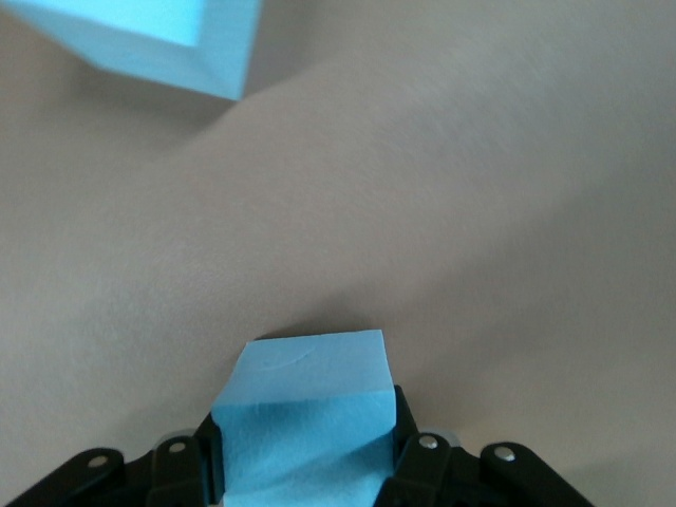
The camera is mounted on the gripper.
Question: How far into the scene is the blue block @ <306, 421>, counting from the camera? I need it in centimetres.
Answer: 12.1 cm

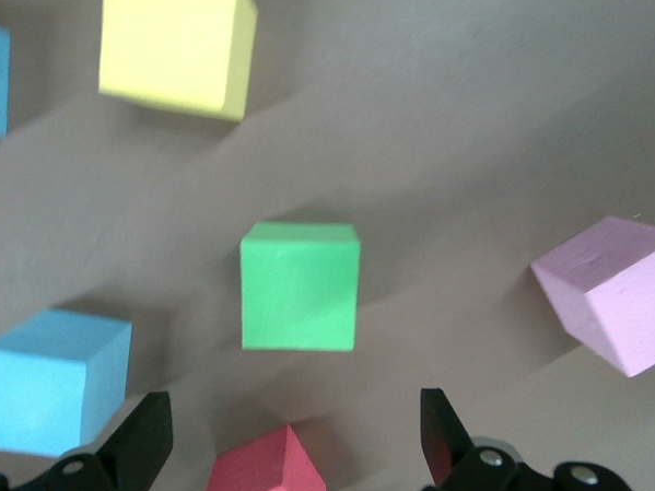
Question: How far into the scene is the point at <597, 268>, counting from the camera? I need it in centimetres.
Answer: 24.1 cm

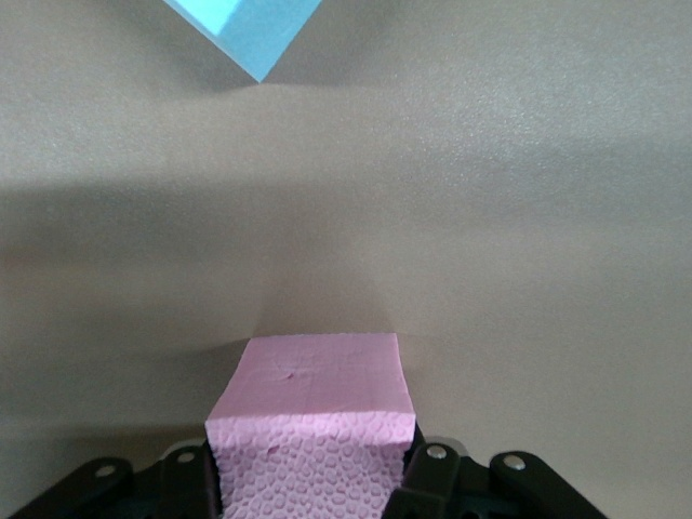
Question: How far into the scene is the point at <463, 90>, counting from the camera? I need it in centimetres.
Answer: 15.4 cm

